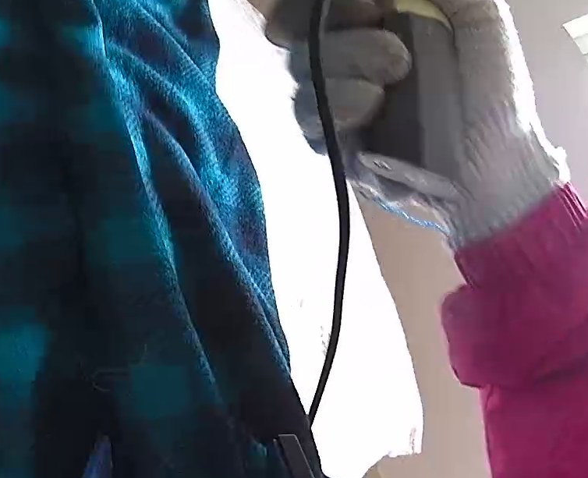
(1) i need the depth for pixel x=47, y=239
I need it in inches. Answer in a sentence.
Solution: Pixel x=47, y=239 has a depth from the camera of 4.9 in.
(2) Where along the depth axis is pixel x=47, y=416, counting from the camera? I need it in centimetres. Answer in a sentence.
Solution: Measured from the camera, pixel x=47, y=416 is 10.3 cm away.
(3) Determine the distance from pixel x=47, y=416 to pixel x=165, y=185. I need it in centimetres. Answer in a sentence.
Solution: Pixel x=165, y=185 lies at a distance from pixel x=47, y=416 of about 8.0 cm.
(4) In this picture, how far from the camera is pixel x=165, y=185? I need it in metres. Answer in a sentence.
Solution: From the viewpoint of this photo, pixel x=165, y=185 is 0.150 m away.
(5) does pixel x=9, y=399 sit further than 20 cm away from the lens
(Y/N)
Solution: N
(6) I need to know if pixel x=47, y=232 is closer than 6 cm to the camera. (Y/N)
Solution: N
